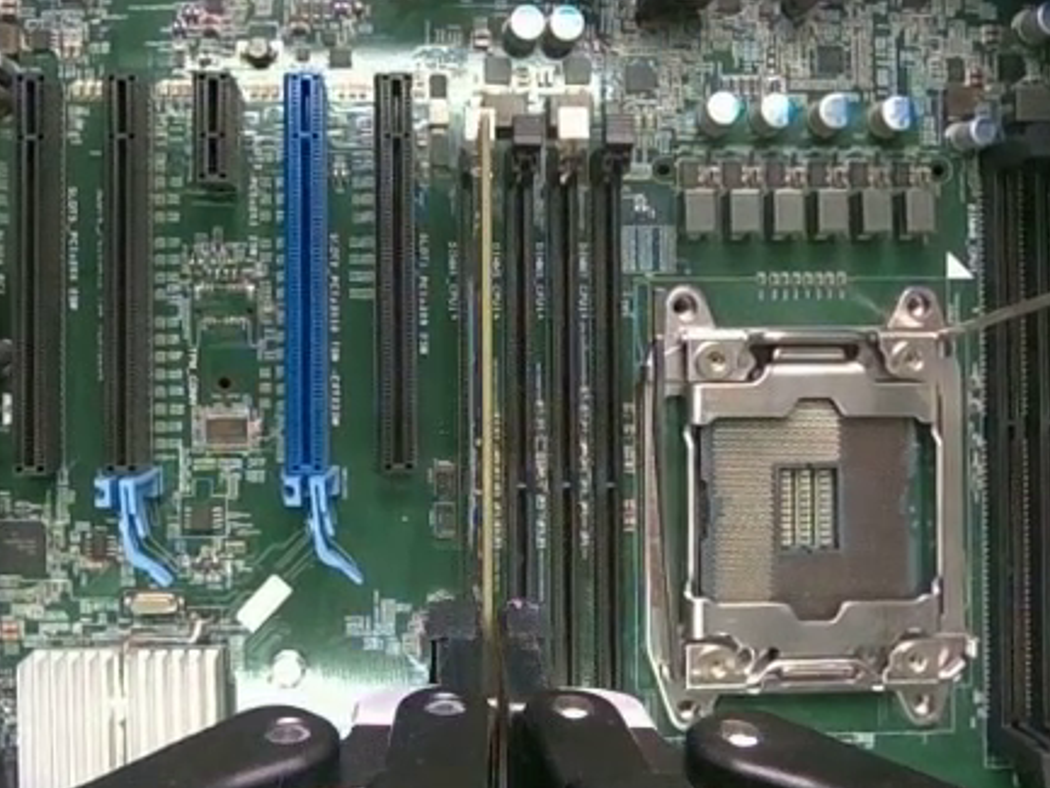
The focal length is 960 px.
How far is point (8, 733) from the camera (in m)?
0.216
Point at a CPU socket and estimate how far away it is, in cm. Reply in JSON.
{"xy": [820, 566], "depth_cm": 22.0}
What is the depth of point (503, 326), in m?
0.220
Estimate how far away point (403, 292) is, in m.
0.218
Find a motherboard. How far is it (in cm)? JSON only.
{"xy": [442, 270], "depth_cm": 22.2}
